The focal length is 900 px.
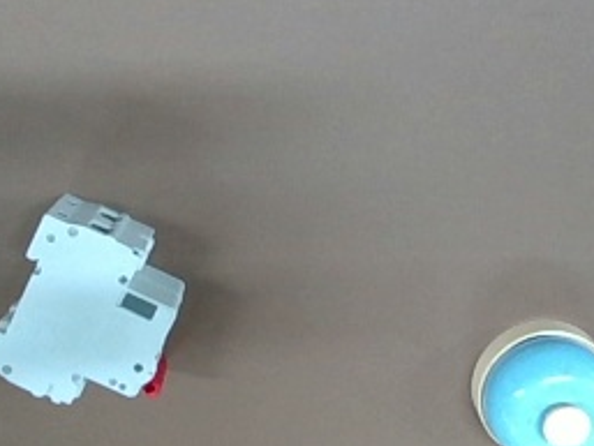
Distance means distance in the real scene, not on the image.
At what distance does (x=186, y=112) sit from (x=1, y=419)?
6.69 inches

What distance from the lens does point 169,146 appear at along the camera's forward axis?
15.23 inches

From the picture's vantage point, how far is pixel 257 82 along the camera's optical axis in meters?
0.379

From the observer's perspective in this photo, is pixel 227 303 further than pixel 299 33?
Yes

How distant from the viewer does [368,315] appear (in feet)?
1.348

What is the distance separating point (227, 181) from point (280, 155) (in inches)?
1.02

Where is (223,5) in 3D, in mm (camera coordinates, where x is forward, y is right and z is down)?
(370, -31, -91)

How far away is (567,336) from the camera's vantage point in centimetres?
40.3

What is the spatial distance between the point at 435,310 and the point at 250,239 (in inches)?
3.57

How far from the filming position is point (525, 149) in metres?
0.390

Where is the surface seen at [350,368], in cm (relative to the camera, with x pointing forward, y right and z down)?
(41.8, 2.5, 6.7)

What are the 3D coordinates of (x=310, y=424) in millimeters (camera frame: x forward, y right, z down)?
(426, 7, 94)

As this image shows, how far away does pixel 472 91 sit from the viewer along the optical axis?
382 millimetres

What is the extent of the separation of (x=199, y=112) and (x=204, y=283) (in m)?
0.078

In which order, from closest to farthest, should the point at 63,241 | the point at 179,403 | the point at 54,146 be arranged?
the point at 63,241
the point at 54,146
the point at 179,403

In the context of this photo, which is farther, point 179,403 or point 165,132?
point 179,403

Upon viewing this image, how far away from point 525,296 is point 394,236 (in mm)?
68

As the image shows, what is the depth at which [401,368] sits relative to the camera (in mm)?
418

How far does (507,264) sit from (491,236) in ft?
0.050

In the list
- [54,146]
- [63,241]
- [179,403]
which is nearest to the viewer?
[63,241]

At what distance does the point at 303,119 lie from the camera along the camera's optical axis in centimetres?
38.4

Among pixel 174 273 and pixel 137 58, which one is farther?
pixel 174 273

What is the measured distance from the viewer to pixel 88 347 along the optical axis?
0.375m
